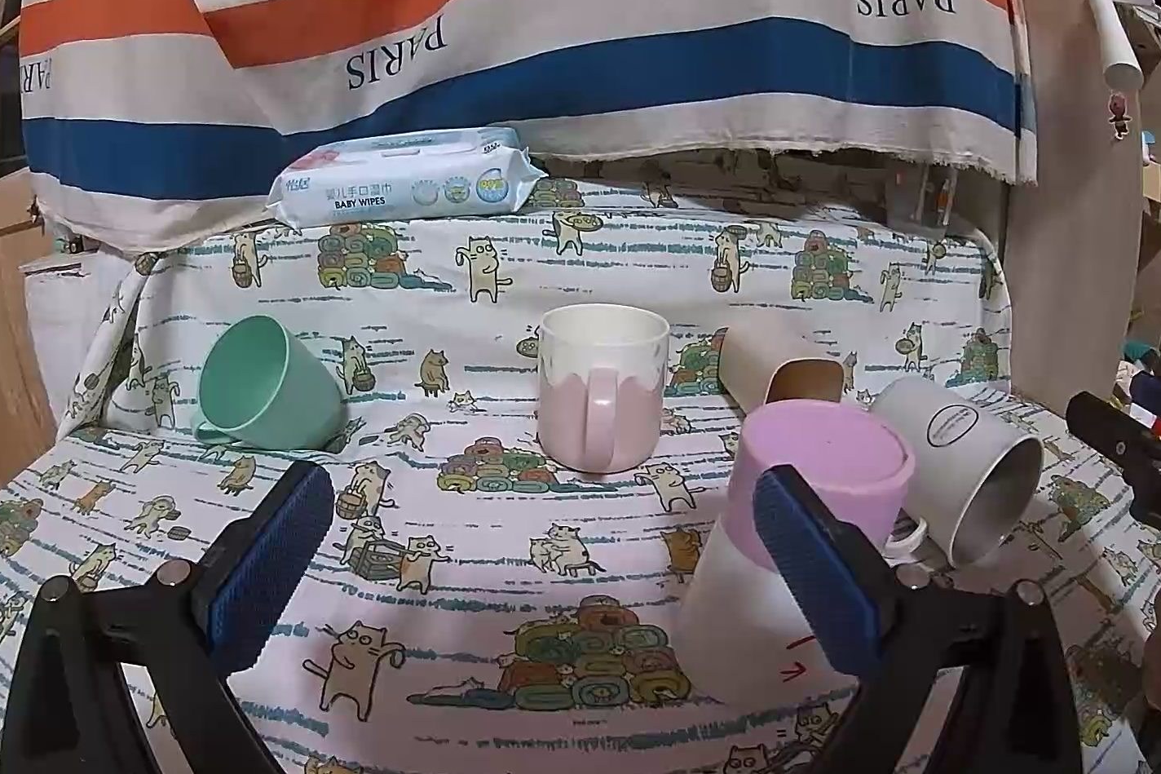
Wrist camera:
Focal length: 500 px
(1) Reply with right or left: which side of the pink drip-glaze mug is the green cup on in the image? Answer in JSON.
Solution: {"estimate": "left"}
(2) Is the pink drip-glaze mug small enough across to fit between gripper fingers set to 50 mm? Answer in JSON.
Solution: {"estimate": false}
